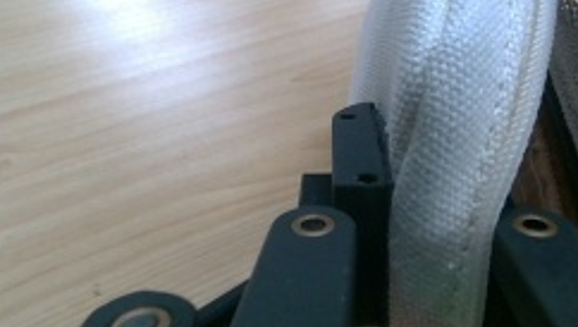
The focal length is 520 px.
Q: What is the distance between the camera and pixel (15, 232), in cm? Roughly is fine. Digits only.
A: 24
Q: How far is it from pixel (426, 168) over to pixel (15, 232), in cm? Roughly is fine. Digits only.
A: 21
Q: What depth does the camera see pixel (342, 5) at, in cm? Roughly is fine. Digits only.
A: 39
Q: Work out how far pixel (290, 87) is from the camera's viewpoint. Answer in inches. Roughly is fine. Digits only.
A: 12
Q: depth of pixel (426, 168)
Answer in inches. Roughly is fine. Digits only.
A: 3
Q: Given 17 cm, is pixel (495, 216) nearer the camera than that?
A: Yep
